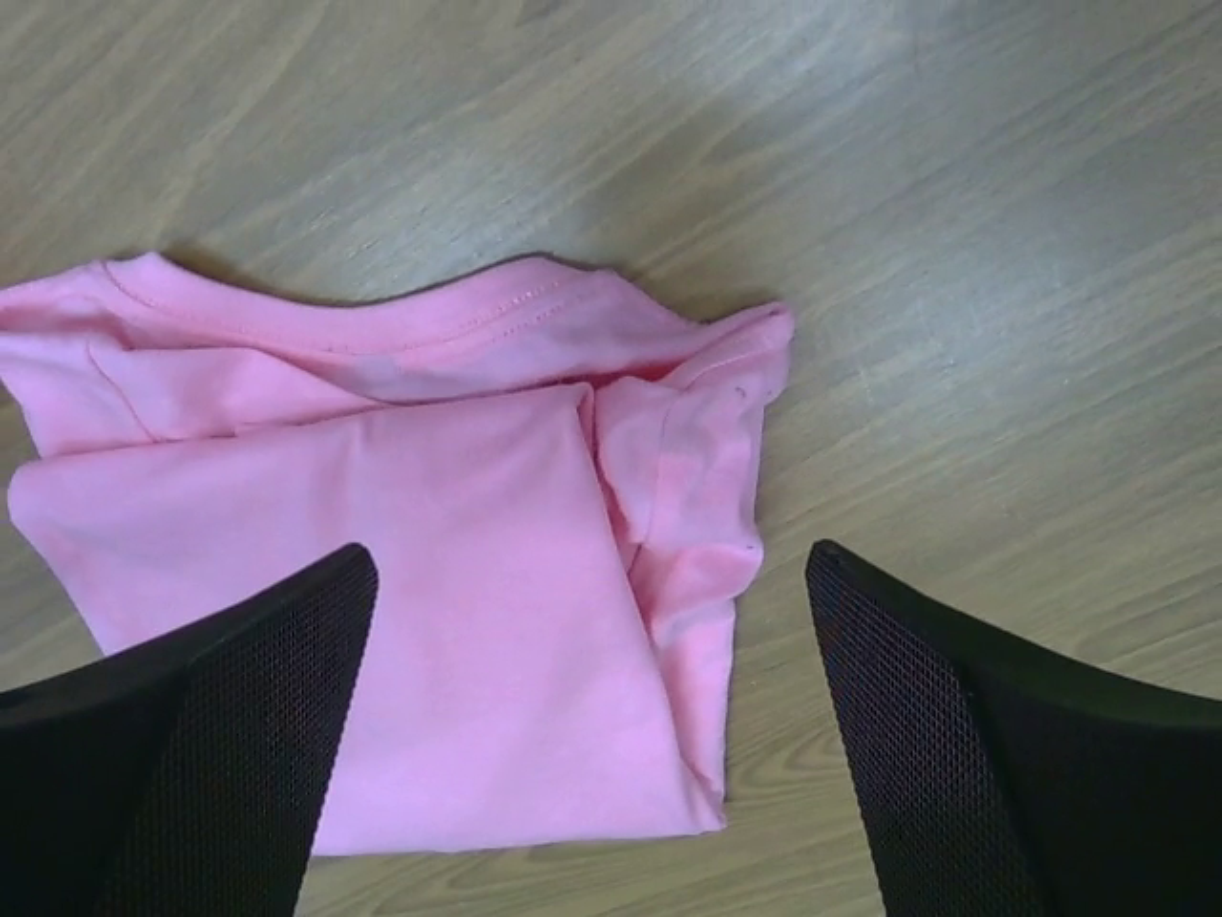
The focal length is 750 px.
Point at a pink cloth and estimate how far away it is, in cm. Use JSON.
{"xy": [531, 440], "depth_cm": 20.9}
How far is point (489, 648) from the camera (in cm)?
24.1
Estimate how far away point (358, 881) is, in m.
0.348
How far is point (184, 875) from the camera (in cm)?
8.5
